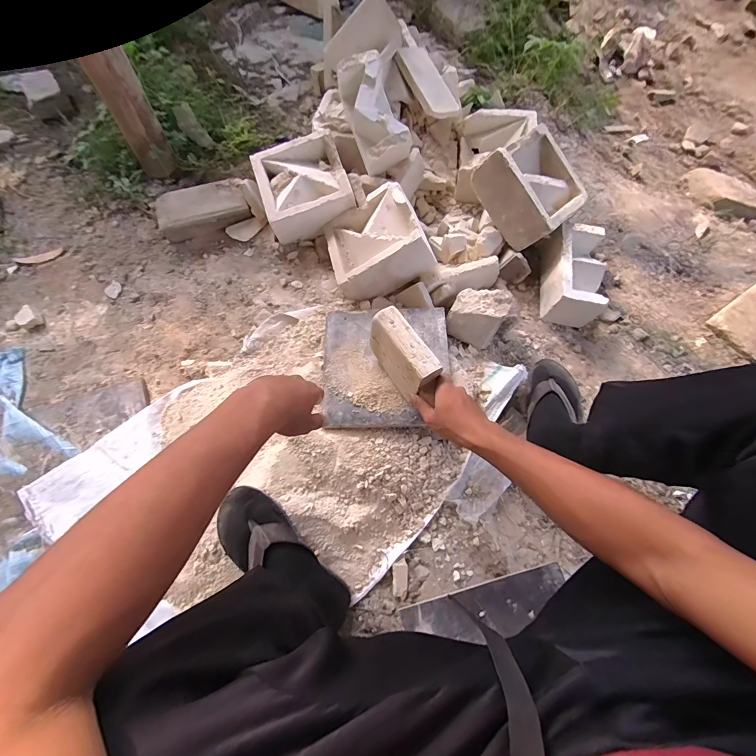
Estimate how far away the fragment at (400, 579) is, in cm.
62.0
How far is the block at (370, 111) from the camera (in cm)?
81.5
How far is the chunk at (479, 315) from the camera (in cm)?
76.5
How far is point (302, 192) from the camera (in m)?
0.802
